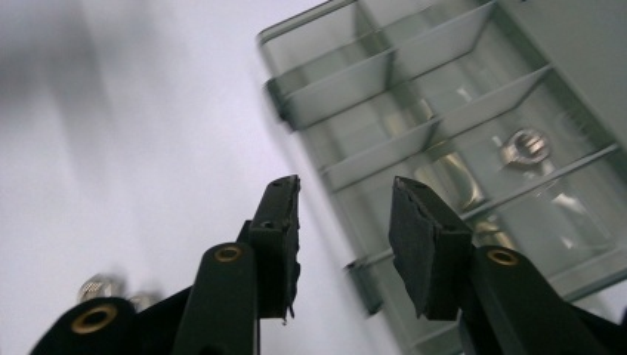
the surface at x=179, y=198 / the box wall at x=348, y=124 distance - 124 mm
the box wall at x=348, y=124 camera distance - 212 mm
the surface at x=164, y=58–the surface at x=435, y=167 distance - 220 mm
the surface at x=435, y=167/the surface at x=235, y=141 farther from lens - the surface at x=235, y=141
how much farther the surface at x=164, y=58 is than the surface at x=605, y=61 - 61 mm
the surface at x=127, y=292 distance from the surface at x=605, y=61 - 329 mm
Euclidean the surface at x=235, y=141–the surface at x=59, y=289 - 152 mm
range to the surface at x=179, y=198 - 217 mm
